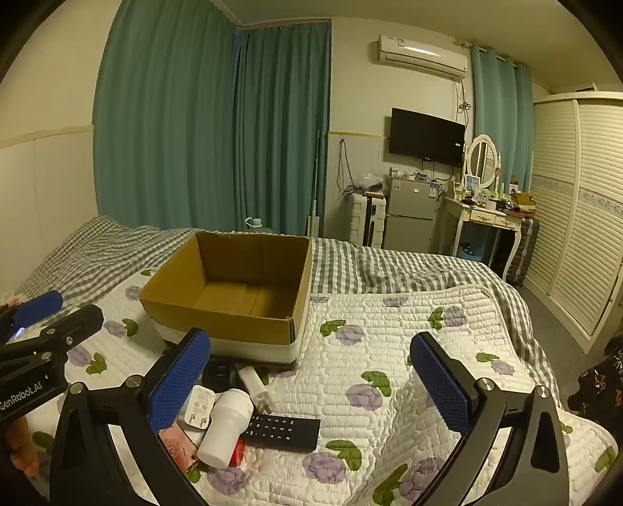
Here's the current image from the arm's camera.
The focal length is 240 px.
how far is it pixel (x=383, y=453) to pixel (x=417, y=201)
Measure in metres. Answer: 1.845
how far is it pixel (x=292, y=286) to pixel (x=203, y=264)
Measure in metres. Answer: 0.183
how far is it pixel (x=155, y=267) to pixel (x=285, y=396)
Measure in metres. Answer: 0.405
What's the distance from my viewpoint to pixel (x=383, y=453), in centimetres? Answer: 19.5
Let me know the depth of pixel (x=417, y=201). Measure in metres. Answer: 1.730
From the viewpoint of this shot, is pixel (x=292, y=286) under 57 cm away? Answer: Yes
